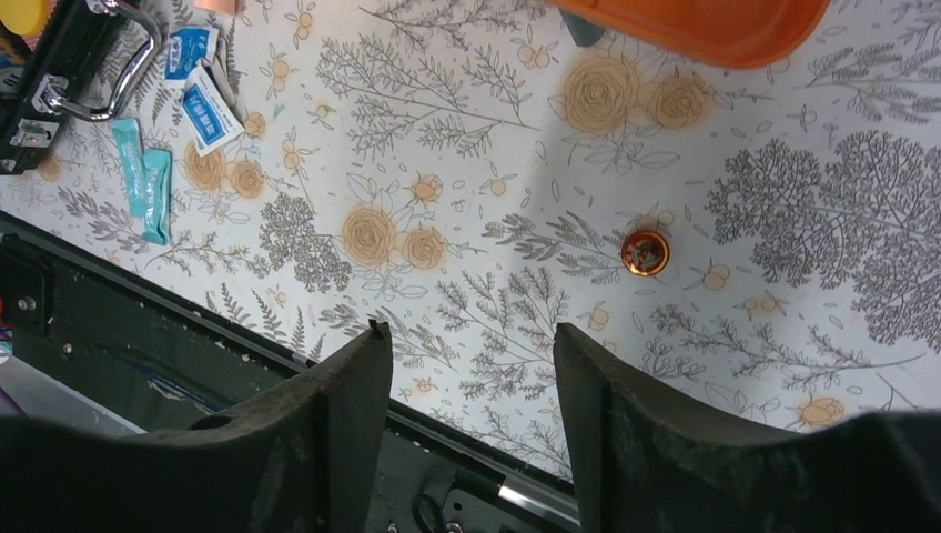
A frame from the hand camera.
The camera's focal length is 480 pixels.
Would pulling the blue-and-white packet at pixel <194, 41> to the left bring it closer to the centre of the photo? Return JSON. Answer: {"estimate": "no"}
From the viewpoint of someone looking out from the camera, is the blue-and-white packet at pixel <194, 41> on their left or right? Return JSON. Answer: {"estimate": "left"}
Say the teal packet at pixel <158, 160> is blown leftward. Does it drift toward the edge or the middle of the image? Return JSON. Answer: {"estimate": "the edge"}
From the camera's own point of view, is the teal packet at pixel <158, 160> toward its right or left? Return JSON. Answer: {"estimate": "left"}
